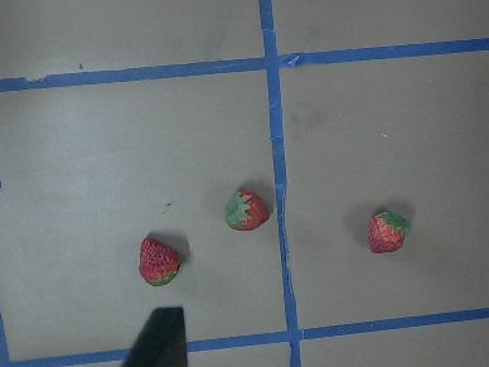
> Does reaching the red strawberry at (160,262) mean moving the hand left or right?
Left
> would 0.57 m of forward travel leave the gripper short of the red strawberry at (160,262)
No
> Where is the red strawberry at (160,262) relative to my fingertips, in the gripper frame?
0.136 m to the left, then 0.095 m down, then 0.286 m forward
